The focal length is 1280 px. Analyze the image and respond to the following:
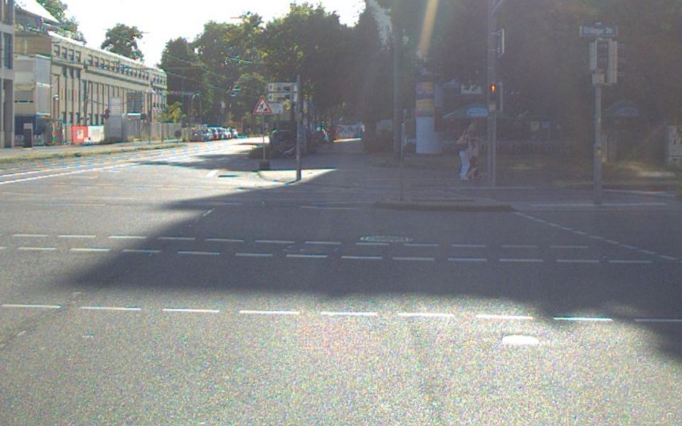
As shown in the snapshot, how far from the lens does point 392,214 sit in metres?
23.1

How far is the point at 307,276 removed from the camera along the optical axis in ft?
46.7

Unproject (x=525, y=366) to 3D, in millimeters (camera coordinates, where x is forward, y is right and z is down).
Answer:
(9013, 1297, 1025)

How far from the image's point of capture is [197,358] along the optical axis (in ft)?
30.1

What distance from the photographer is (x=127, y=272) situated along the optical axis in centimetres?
1435

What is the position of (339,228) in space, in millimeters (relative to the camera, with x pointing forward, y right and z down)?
(20447, -19, 231)

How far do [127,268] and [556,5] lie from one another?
102ft

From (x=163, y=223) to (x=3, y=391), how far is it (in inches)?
515

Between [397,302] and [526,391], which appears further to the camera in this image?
[397,302]

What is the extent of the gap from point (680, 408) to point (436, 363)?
6.27ft

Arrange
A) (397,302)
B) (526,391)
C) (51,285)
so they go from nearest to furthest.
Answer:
1. (526,391)
2. (397,302)
3. (51,285)

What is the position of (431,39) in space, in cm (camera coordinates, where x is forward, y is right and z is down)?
(4946, 351, -642)

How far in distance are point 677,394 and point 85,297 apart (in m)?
6.18

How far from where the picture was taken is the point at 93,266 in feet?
48.4

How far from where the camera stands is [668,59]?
46219mm

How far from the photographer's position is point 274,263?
15443 mm

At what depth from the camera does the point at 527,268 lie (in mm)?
15351

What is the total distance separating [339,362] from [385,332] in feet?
4.84

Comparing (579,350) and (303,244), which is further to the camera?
(303,244)

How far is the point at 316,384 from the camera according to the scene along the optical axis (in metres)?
8.17

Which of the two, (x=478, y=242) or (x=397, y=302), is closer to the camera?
(x=397, y=302)

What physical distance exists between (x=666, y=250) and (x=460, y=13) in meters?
32.5

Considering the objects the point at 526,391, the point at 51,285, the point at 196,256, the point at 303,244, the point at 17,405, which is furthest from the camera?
the point at 303,244
